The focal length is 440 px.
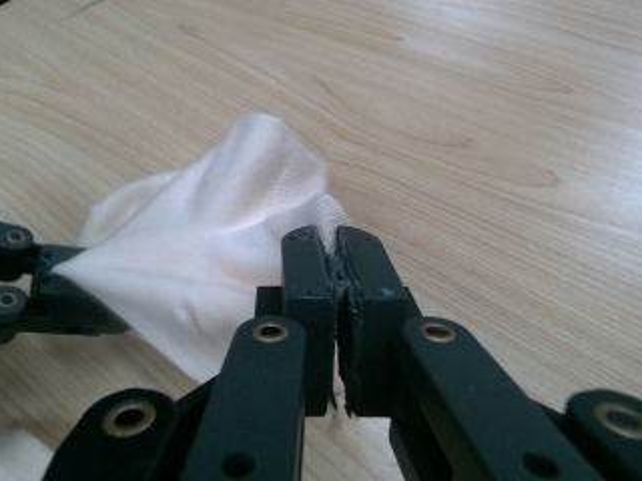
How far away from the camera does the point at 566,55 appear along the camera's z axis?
0.812 feet

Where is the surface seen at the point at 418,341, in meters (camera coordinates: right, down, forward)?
(0.015, 0.016, 0.070)

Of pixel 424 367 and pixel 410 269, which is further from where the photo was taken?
pixel 410 269

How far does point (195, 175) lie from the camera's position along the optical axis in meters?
0.135

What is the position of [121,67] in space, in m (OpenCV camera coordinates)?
(-0.129, -0.112, 0.272)

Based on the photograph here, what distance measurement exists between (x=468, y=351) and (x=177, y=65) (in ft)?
0.865

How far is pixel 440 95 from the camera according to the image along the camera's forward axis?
0.773ft

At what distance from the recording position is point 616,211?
187mm

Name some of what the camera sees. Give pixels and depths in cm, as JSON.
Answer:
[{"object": "sock", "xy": [199, 249], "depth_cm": 10.5}]

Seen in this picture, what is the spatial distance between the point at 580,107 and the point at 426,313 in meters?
0.141

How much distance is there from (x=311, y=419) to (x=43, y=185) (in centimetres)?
18.1

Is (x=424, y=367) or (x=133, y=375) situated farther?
(x=133, y=375)

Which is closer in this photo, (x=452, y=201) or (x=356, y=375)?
(x=356, y=375)

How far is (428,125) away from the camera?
0.732 ft

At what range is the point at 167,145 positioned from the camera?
228 millimetres

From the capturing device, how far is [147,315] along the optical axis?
0.337ft

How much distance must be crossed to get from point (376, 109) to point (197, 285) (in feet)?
0.545

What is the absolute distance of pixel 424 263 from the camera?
17.8 centimetres
